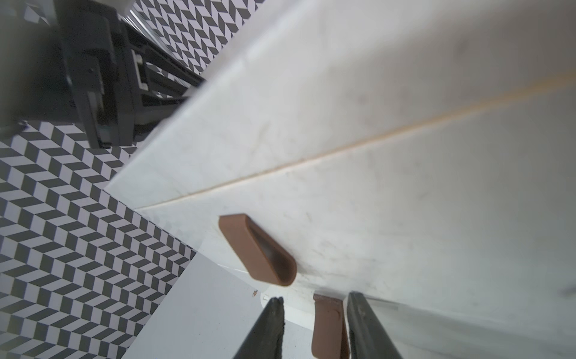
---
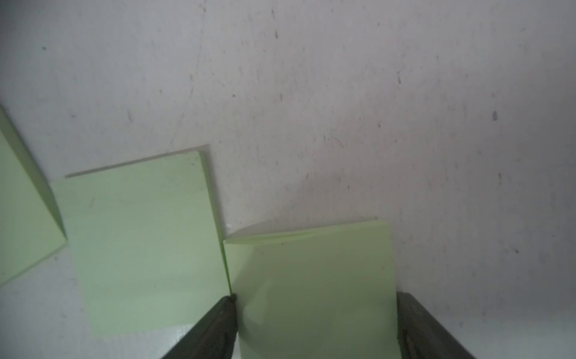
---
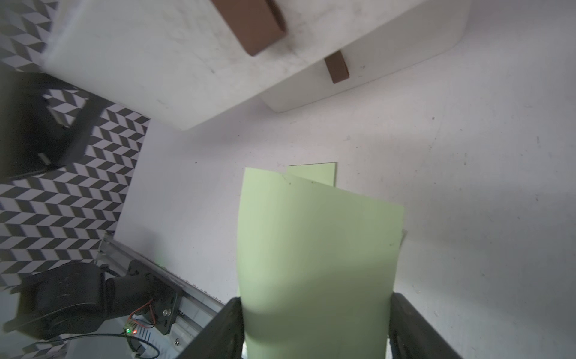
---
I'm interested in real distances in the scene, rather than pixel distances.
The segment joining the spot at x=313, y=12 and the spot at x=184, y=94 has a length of 12 centimetres.
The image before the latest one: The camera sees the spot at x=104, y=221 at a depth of 10 centimetres.
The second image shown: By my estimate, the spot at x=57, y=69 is 9 centimetres from the camera.
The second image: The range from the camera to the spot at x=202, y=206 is 10 centimetres.
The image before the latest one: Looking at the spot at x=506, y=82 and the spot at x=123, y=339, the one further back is the spot at x=123, y=339.
